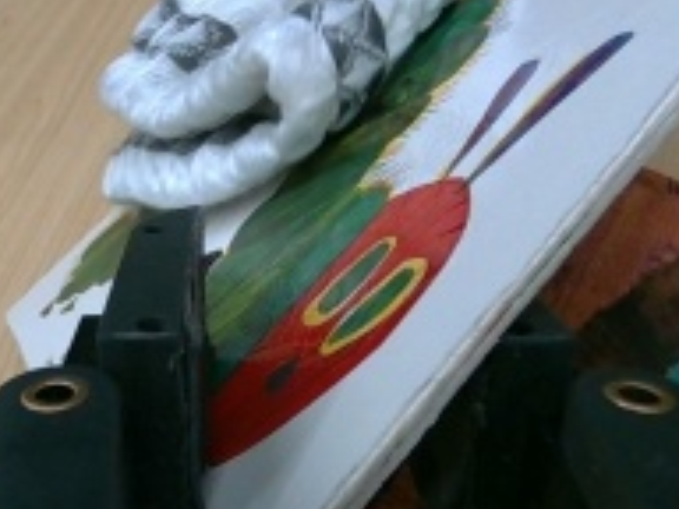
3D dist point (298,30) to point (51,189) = 15.2 centimeters
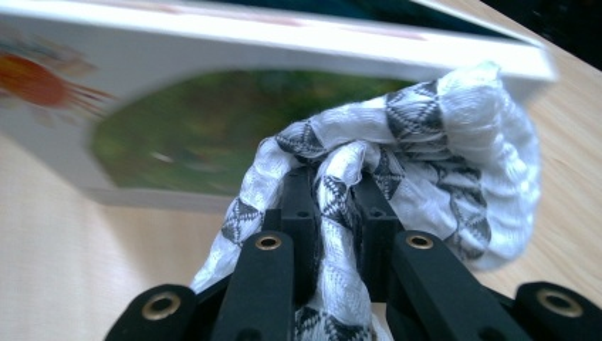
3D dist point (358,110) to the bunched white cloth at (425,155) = 2.7 centimeters
